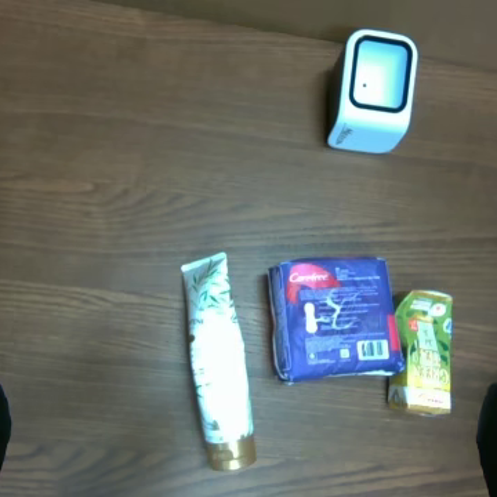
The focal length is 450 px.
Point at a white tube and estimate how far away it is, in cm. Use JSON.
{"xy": [214, 330], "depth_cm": 44.9}
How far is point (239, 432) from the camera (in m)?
0.438
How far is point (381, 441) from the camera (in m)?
0.497
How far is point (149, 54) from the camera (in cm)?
57.4
